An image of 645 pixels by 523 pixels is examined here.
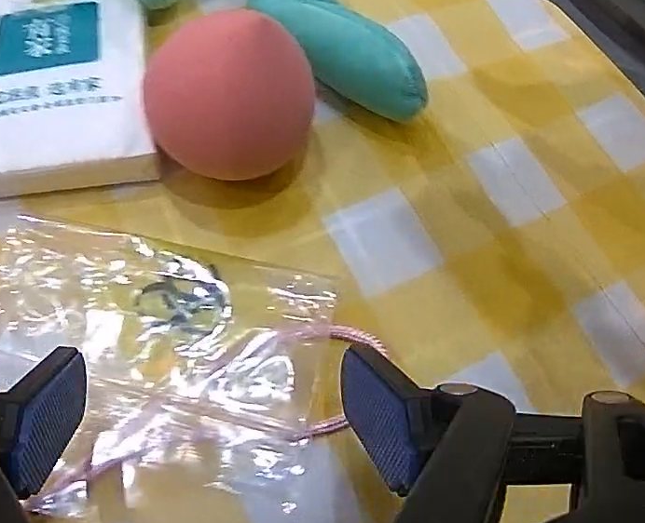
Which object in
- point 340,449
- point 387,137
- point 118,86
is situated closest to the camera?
point 340,449

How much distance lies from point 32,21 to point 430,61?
0.478 feet

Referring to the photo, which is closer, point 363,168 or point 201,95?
point 201,95

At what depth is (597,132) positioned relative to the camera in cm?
24.1

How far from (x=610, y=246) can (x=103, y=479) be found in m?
0.170

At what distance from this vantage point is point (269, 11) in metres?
0.231

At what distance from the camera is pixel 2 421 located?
0.315 feet

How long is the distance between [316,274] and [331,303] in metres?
0.011

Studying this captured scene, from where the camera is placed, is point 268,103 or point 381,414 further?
point 268,103

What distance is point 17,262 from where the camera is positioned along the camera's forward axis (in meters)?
0.194

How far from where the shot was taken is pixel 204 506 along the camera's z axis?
170 millimetres

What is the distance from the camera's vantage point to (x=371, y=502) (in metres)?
0.175

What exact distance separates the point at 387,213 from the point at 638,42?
79.7 cm

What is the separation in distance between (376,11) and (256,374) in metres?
0.151

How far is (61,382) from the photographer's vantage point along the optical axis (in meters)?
0.120

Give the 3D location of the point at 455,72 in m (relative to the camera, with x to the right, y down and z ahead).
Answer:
(0.050, -0.068, 0.247)

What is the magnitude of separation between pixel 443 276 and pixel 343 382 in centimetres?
7.6

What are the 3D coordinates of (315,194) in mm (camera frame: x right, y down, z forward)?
(-2, -21, 217)

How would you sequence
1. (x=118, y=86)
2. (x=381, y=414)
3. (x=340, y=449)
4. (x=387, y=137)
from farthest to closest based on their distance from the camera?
(x=387, y=137)
(x=118, y=86)
(x=340, y=449)
(x=381, y=414)

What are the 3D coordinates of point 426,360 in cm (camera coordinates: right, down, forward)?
(3.0, 2.8, 19.5)

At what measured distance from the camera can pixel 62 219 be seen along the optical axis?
0.204 metres

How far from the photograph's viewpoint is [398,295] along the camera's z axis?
20.4 cm

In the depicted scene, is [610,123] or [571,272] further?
[610,123]
